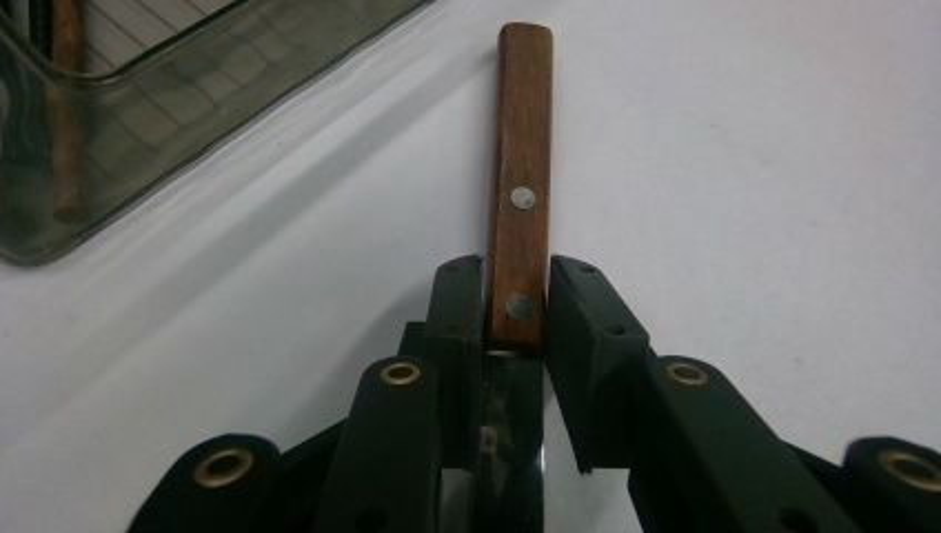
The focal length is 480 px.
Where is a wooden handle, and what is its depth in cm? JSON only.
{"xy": [518, 249], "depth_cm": 9.7}
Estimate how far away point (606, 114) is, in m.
0.145
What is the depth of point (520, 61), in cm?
12.2
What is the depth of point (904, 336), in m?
0.120
